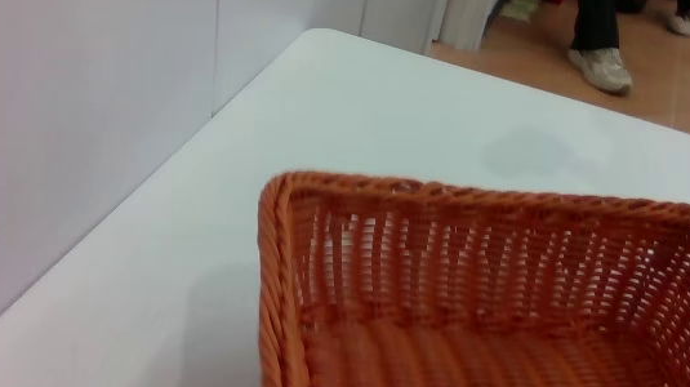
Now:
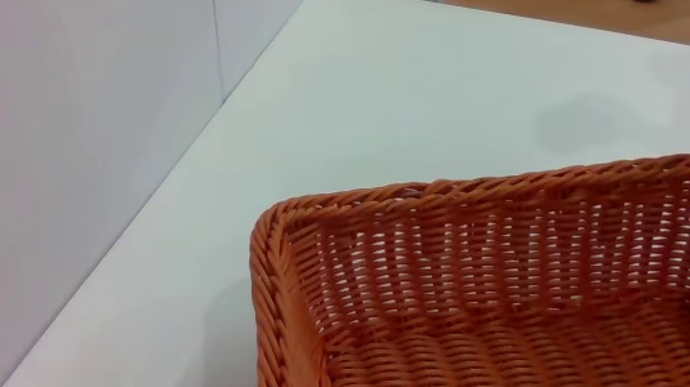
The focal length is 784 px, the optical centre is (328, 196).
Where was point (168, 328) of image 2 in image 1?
[153, 301]
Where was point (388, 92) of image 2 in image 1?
[376, 123]
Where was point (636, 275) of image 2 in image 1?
[590, 303]
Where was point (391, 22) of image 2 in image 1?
[384, 64]
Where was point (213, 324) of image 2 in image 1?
[196, 302]
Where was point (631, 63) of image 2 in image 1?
[598, 126]
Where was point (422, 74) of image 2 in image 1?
[408, 112]
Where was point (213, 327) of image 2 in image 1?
[196, 304]
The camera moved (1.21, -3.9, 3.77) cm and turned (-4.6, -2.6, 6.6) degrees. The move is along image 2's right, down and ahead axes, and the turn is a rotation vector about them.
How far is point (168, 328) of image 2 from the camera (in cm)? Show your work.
In image 1: (153, 301)
Lens distortion: small
Corrected for the turn = (153, 301) rotated by (4.6, 2.6, -6.6) degrees = (201, 254)
Parallax in y = 254 − 328 = -74 px
Pixels from centre = 254 − 196 = 58 px
Depth = (focal length × move down − pixels from centre × move ahead) ÷ parallax = (784 × (-3.9) − 58 × 3.77) ÷ (-74) = (-3057.6 − 218.66) ÷ (-74) = -3276.26 ÷ (-74) = 44.3 cm
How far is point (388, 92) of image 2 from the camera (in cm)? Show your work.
In image 1: (376, 123)
Lens distortion: small
Corrected for the turn = (376, 123) rotated by (4.6, 2.6, -6.6) degrees = (400, 51)
Parallax in y = 51 − 92 = -41 px
Pixels from centre = 51 − 196 = -145 px
Depth = (focal length × move down − pixels from centre × move ahead) ÷ parallax = (784 × (-3.9) − (-145) × 3.77) ÷ (-41) = (-3057.6 − (-546.65)) ÷ (-41) = -2510.95 ÷ (-41) = 61.2 cm
